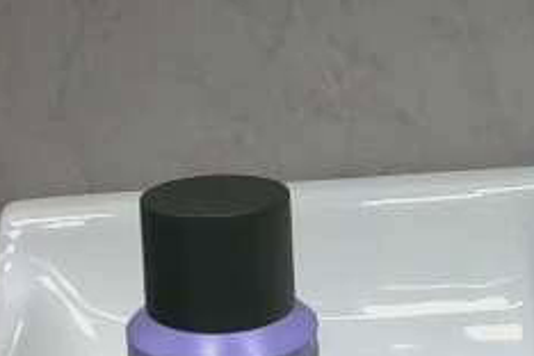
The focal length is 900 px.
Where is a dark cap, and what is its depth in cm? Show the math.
Pixel: (215, 231)
Edge pixels: (145, 258), (291, 249)
Span in the image = sqrt((291 - 145)^2 + (258 - 249)^2) = 146 px
Real span ≈ 3.2 cm
Depth = focal length * real span / span in the image = 900 * 3.2 / 146 = 19.7 cm
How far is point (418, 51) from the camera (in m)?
0.366
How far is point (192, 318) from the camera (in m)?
0.196
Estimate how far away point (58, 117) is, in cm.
37.5
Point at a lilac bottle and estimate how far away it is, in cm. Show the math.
Pixel: (220, 341)
Edge pixels: (128, 327), (315, 324)
Span in the image = sqrt((315 - 128)^2 + (327 - 324)^2) = 187 px
Real span ≈ 4.2 cm
Depth = focal length * real span / span in the image = 900 * 4.2 / 187 = 20.2 cm
